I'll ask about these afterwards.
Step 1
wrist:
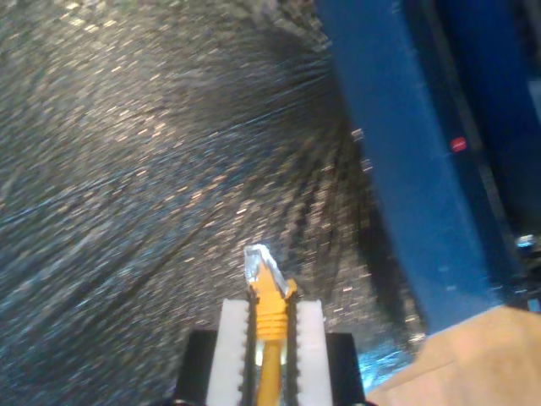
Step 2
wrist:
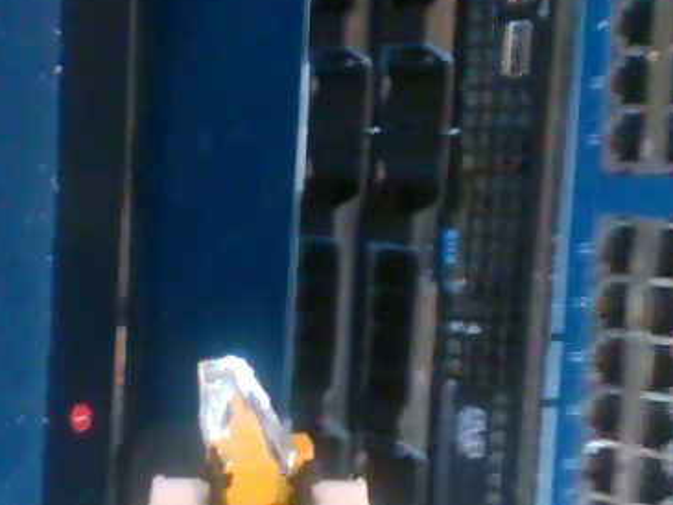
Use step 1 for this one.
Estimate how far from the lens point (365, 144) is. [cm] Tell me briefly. Maybe 41.8 centimeters.
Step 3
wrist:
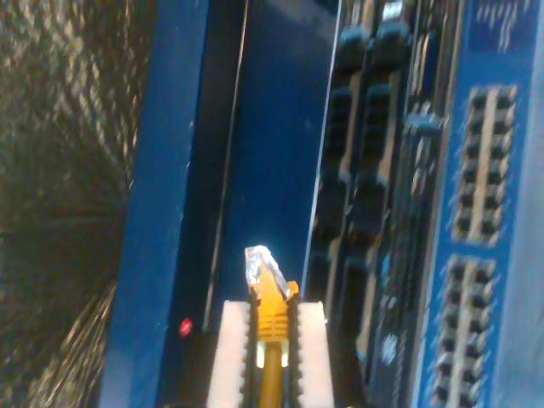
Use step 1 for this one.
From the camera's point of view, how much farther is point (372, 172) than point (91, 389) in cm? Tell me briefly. About 6.3 centimeters further away.
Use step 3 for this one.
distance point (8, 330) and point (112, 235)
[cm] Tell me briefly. roughly 8.6 centimeters
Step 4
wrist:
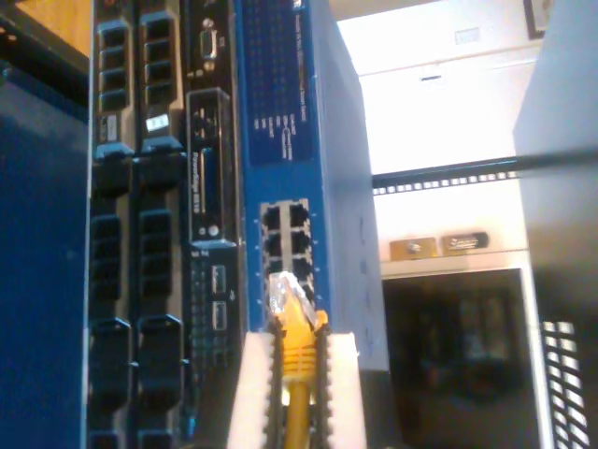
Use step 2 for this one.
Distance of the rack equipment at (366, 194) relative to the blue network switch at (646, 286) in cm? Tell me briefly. Somewhere around 8.2 centimeters.
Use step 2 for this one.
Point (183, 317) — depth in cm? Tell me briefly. 40.2 centimeters, roughly.
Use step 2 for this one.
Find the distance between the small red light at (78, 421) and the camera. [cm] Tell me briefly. Depth: 43.5 centimeters.
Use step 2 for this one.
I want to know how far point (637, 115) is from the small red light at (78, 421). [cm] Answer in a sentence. That's roughly 25.3 centimeters.
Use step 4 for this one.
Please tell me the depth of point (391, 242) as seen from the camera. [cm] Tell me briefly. Somewhere near 250.0 centimeters.
